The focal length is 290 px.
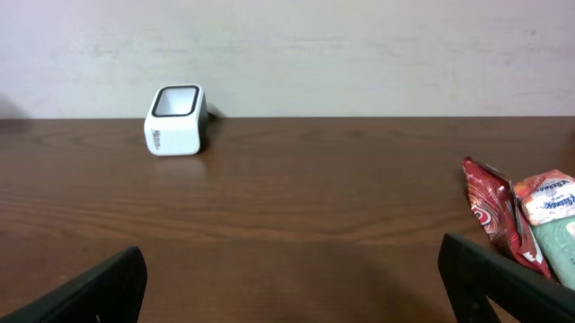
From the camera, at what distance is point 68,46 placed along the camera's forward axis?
0.560m

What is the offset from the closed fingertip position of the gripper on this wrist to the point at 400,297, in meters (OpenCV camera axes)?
(0.104, 0.089, 0.166)

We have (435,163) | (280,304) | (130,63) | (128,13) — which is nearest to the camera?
(280,304)

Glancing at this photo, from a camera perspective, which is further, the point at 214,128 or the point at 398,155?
the point at 214,128

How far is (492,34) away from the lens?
51.2 cm

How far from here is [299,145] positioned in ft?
1.663

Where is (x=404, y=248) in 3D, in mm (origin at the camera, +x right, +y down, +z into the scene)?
(127, 94, 308)

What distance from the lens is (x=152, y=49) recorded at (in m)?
0.553

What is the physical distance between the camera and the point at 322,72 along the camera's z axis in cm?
55.9

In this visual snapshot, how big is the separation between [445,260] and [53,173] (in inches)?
21.53

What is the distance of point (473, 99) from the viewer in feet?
1.879

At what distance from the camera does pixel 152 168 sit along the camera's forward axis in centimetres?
45.7

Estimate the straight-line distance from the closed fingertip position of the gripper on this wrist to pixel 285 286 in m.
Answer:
0.198

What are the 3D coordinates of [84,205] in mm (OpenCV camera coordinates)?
(-265, 59, 383)

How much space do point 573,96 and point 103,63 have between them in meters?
0.920

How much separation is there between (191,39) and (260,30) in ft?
0.423

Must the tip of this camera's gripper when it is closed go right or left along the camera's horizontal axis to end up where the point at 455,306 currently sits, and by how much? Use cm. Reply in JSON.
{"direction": "right", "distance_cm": 5.2}

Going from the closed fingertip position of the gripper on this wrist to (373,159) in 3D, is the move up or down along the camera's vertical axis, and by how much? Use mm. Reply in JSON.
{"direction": "up", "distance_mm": 36}

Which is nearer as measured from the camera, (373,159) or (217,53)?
(373,159)

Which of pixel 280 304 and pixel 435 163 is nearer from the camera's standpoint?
pixel 280 304

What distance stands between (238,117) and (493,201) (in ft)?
1.520

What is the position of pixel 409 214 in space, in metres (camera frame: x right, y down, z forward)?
(0.151, 0.067, 0.353)

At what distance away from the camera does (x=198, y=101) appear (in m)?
0.489

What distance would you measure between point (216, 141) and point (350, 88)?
0.278 metres

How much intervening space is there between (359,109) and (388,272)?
0.381 metres

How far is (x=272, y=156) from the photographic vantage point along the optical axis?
0.479m

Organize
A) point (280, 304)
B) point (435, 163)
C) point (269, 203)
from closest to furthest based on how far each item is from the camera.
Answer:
point (280, 304) < point (269, 203) < point (435, 163)
